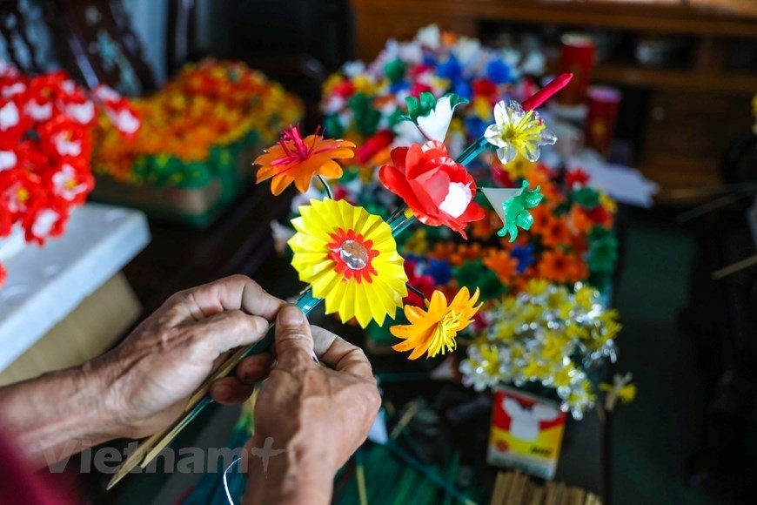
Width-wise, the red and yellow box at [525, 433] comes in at 0.3 feet.
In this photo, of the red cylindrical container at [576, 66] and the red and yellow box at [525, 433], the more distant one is the red cylindrical container.
